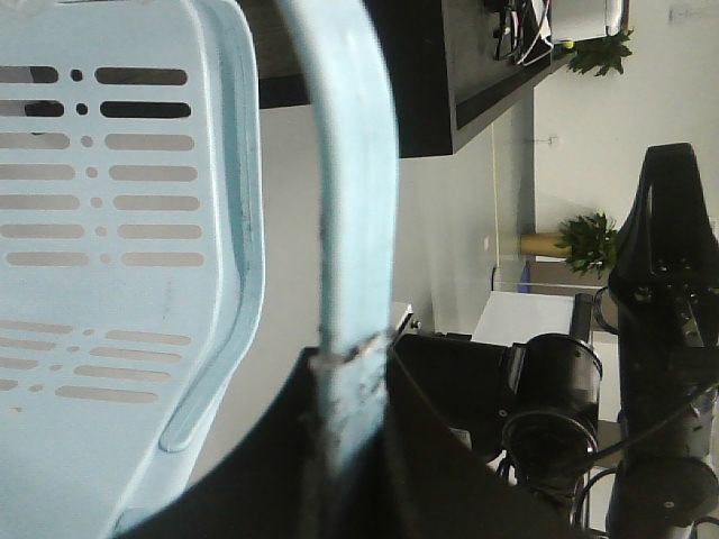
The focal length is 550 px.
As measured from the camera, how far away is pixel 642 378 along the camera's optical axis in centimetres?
32.8

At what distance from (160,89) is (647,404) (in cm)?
32.6

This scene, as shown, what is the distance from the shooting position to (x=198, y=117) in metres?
0.276

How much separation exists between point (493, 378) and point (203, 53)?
1.114 ft

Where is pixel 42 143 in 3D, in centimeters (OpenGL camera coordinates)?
(-15.9, 5.5, -29.3)

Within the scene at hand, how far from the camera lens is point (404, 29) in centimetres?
64.6

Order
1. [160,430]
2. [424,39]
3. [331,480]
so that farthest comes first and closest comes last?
[424,39] > [160,430] > [331,480]

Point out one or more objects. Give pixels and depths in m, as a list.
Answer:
- pale handle (354, 170): 0.082 m
- slatted basket wall (112, 225): 0.289 m

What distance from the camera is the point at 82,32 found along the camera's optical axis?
0.884 feet

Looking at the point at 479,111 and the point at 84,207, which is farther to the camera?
the point at 479,111

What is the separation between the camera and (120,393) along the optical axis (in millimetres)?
268

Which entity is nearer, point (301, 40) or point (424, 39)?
point (301, 40)

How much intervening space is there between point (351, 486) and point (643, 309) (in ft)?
0.922

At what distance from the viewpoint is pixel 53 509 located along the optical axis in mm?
224

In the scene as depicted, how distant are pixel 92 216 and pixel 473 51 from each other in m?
0.931

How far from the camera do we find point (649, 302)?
311 mm

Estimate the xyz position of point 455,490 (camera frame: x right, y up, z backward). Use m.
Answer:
(0.013, -0.029, -0.067)

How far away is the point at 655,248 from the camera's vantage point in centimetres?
30.2
